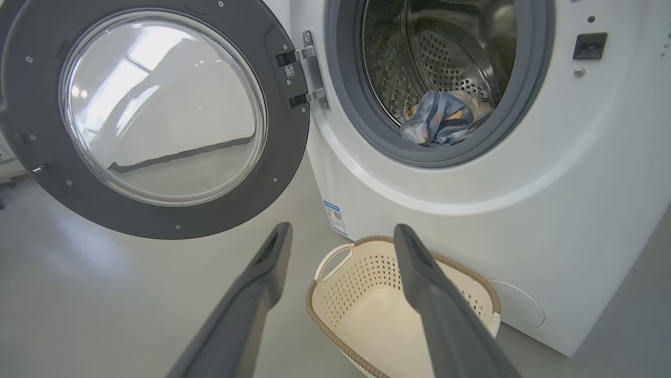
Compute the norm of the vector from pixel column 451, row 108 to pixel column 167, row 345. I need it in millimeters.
759 mm

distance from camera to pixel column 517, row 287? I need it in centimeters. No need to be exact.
37 cm

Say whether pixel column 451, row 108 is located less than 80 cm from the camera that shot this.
yes

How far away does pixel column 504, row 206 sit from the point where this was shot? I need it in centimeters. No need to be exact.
33 cm

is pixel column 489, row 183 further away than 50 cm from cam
no

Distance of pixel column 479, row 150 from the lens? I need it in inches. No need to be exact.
13 in

